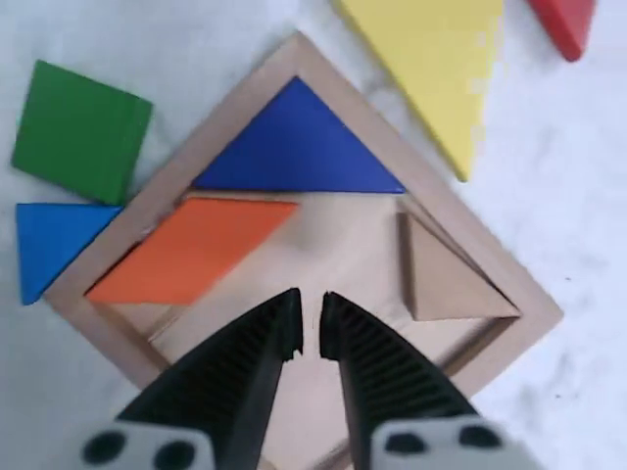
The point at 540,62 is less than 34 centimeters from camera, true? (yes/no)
yes
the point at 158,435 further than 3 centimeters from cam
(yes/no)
yes
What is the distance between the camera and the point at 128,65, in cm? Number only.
14.4
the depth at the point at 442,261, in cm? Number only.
14.2
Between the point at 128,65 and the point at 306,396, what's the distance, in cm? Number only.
12.6
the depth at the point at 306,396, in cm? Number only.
15.7
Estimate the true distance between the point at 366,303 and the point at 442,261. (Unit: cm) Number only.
2.8
